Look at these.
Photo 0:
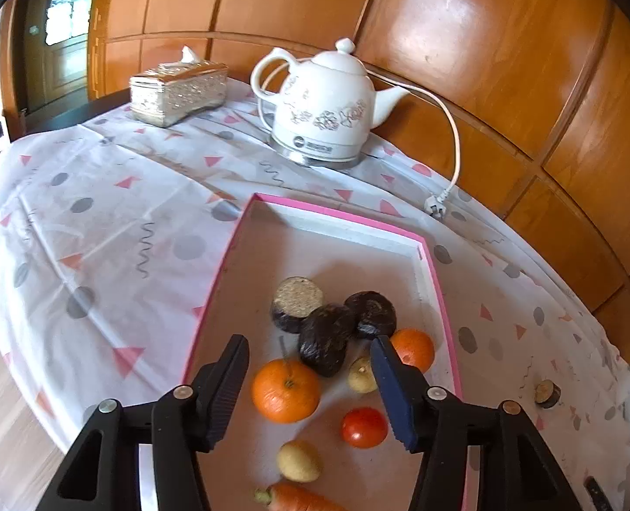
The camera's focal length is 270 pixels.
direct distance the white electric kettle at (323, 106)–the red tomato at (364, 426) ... 35.1 centimeters
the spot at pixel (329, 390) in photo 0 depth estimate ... 16.9 centimeters
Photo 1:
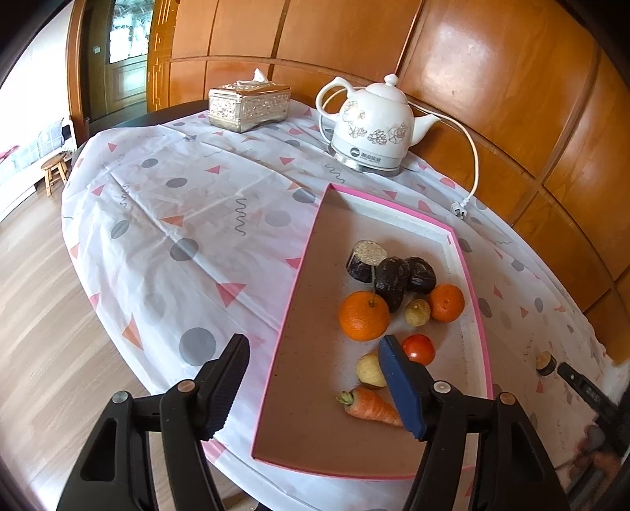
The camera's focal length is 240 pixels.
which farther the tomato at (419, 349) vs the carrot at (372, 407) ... the tomato
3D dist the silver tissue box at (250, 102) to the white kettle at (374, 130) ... 26.3 centimeters
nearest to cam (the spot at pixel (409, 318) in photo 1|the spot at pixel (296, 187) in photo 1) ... the spot at pixel (409, 318) in photo 1
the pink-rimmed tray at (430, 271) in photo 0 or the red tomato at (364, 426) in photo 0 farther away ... the pink-rimmed tray
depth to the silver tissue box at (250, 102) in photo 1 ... 39.7 centimeters
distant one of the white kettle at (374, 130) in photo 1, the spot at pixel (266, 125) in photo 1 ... the spot at pixel (266, 125) in photo 1
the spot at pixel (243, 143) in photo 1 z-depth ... 39.5 centimeters
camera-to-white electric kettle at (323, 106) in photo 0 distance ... 31.6 centimeters
